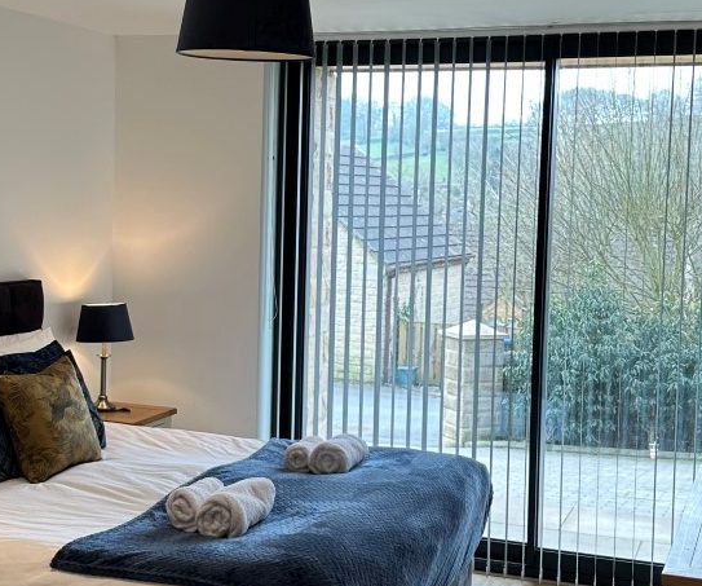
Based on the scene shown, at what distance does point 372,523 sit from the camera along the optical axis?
383 cm

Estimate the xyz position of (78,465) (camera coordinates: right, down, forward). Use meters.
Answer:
(-0.99, 0.63, 4.58)

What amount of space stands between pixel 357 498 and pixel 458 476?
62cm

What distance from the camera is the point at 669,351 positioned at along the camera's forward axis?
18.6ft

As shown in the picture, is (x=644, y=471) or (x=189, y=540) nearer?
(x=189, y=540)

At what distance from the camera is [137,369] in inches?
255

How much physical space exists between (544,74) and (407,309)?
1.25 metres

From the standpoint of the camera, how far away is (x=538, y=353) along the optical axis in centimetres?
589

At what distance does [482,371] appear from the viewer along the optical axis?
5.99m

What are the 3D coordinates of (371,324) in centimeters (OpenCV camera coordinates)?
(10, 15, 614)

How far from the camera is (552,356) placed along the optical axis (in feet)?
19.3

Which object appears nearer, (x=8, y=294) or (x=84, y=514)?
(x=84, y=514)

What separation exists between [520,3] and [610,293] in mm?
1385

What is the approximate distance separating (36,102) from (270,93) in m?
1.14

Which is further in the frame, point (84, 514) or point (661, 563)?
point (661, 563)

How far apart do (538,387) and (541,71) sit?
142 cm

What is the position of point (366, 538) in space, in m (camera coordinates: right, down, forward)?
(0.04, 0.71, 3.69)

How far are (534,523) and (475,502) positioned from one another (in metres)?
1.43

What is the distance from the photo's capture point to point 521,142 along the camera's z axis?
5.83 m

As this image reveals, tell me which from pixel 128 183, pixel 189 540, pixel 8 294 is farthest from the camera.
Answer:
pixel 128 183

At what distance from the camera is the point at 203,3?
10.9 feet

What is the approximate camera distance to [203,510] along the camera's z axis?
3.64 metres

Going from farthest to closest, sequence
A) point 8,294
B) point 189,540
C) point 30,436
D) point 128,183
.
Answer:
point 128,183
point 8,294
point 30,436
point 189,540
